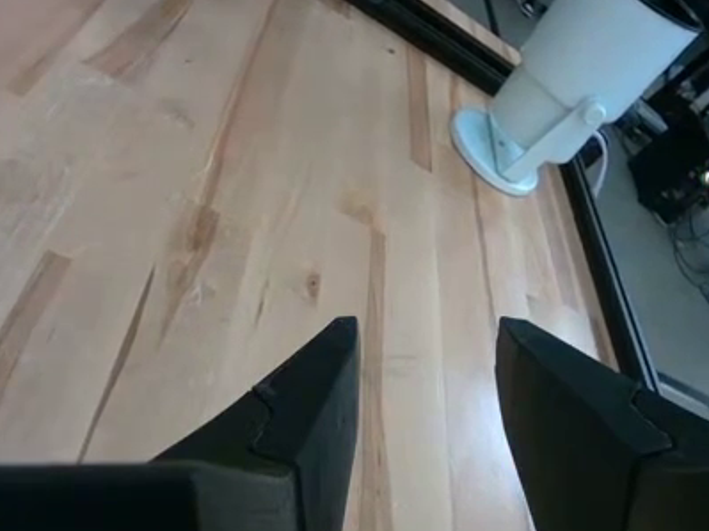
Prompt: What's the camera depth reading for pixel (512,247) (centimetres)?
Response: 47.6 centimeters

Prompt: How far does pixel (459,128) lie from the point of view of this shot (centimetres)?
Response: 52.8 centimeters

Prompt: Along the viewing direction, how far away is pixel (674,102) (centimetres)?
Response: 360.3 centimeters

Prompt: What's the 3D distance pixel (512,247) to pixel (690,277) (centimetres)?
Response: 296.7 centimeters

Prompt: How far off is pixel (77,370) from whoever took this picture (centimetres)?
Response: 23.6 centimeters

